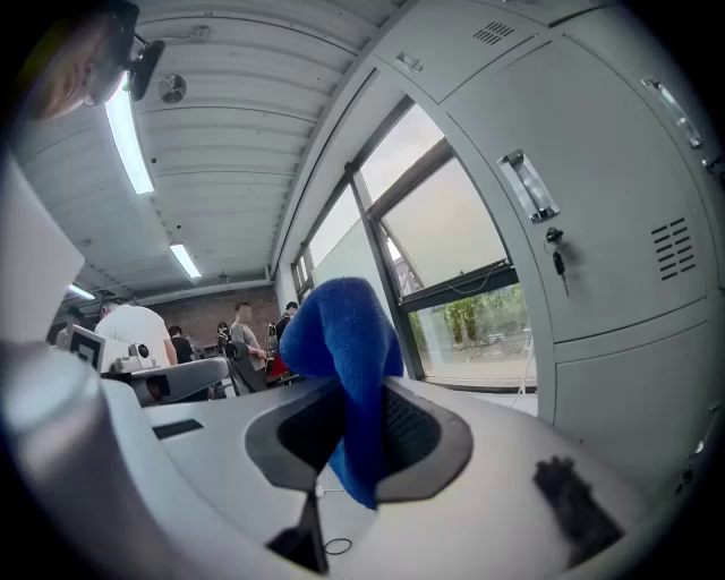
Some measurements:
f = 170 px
Prompt: Distance of the spot at x=466, y=305 from the lens, in feet? Digits only.
Response: 3.4

Prompt: Checking: how far is the spot at x=227, y=282 from my camera right now, in feet? Digits only.
Response: 11.0

Prompt: Does the camera see the spot at x=424, y=232 at a greater distance than the spot at x=431, y=159? Yes or no?
Response: Yes

Prompt: What's the depth to the spot at x=429, y=368, in feet? Digits only.
Response: 4.4

Prompt: dist the spot at x=431, y=159 to the spot at x=429, y=368, in feet? Digits only.
Response: 5.2

Prompt: Give me the depth of the spot at x=521, y=338. Give it in feet. Digits only.
Response: 2.6

Prompt: the depth at the spot at x=263, y=184, in feet? Digits only.
Response: 5.8

